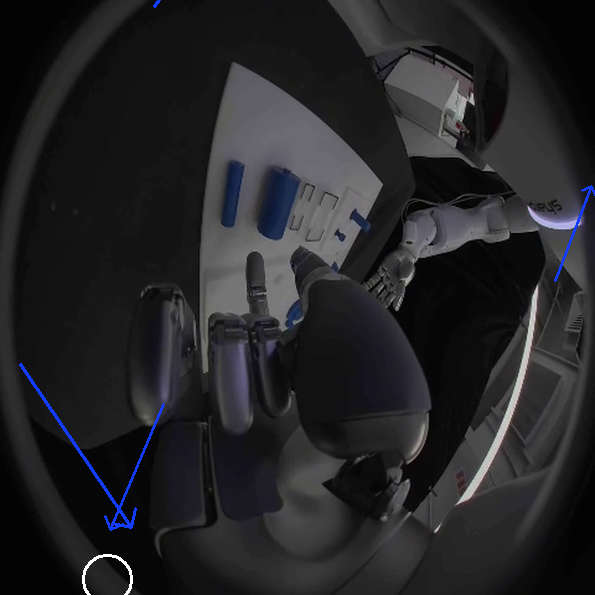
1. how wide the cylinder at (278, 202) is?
My estimate is 31 mm.
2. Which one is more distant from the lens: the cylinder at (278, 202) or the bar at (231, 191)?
The cylinder sits farther back.
